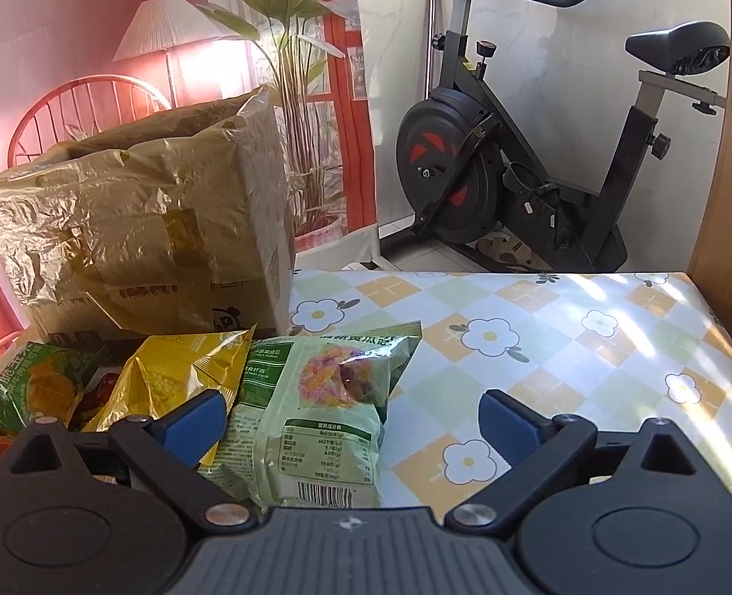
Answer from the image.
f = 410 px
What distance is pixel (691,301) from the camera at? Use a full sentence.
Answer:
Pixel (691,301) has a depth from the camera of 398mm.
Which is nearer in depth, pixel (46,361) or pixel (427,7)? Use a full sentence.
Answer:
In the depth comparison of pixel (46,361) and pixel (427,7), the closer one is pixel (46,361).
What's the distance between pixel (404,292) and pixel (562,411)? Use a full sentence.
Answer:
Pixel (404,292) and pixel (562,411) are 223mm apart.
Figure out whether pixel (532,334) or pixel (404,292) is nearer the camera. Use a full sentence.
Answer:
Between pixel (404,292) and pixel (532,334), the one that comes first in depth is pixel (532,334).
